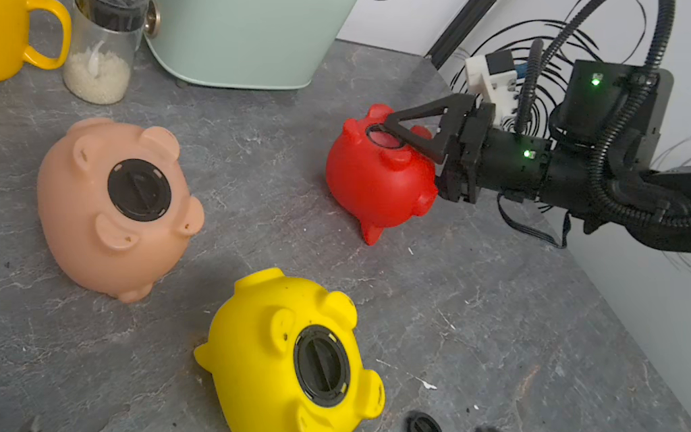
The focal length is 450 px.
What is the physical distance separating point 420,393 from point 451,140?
22.4 cm

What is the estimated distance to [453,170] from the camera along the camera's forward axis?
48.5cm

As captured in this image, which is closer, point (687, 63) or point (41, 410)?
point (41, 410)

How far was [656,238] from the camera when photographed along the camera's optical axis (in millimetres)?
418

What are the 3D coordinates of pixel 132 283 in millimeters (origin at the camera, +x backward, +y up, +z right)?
(-292, -44, -146)

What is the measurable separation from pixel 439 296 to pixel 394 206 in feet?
0.41

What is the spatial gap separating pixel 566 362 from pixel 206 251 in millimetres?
452

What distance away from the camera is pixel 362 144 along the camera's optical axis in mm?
475

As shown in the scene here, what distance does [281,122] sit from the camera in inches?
22.22

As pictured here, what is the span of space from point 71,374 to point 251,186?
246 mm

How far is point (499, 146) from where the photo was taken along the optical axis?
470 mm

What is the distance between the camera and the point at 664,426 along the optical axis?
0.64 meters

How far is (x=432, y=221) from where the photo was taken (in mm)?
622

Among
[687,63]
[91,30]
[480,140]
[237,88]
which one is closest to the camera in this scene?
[91,30]

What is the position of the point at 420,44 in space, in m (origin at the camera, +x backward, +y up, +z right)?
(-0.938, 0.321, 0.141)

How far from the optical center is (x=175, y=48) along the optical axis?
17.99 inches

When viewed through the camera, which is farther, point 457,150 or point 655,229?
point 457,150

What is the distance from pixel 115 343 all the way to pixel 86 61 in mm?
244

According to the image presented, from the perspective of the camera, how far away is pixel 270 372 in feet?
0.89

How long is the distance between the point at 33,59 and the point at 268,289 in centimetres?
30.4

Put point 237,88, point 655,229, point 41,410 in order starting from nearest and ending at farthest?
point 41,410 → point 655,229 → point 237,88

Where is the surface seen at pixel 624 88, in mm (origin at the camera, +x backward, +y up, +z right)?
(-419, 99, 221)

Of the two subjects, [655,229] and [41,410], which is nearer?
[41,410]
